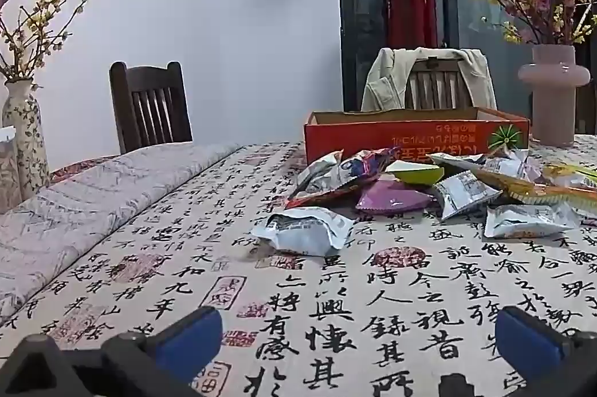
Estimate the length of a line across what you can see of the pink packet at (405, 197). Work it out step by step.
Real span ≈ 6.8 cm
Endpoints: (361, 197), (432, 197)
Span in the image = 432 - 361 = 71 px
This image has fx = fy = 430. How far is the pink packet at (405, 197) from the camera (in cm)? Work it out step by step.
Depth = focal length × real span / span in the image = 430 × 6.8 / 71 = 41.2 cm
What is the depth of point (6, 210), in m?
0.421
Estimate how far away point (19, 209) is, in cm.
39.6
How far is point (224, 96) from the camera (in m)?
1.919
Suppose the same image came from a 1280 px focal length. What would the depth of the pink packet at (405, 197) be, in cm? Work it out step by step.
Depth = focal length × real span / span in the image = 1280 × 6.8 / 71 = 122.6 cm
